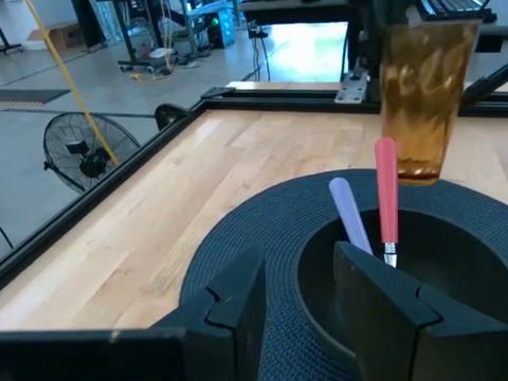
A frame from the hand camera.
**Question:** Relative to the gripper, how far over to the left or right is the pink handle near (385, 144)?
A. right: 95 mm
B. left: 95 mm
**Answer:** A

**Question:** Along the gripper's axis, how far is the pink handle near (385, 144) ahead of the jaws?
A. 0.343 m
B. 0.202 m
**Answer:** B

